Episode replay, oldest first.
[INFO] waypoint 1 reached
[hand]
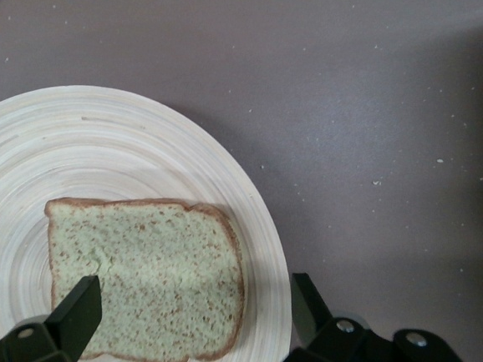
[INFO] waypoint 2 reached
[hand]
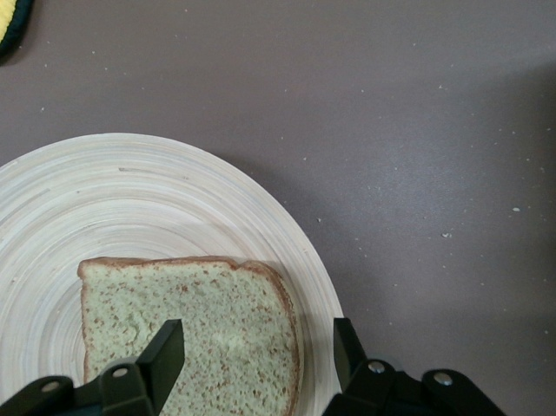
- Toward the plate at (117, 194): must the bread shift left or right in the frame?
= left
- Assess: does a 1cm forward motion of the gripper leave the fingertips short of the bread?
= yes
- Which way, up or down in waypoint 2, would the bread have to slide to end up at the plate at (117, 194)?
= up
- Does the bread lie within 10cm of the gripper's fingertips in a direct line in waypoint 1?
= yes
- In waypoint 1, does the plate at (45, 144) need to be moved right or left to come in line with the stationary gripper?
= right
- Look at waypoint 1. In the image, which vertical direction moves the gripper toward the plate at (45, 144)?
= up
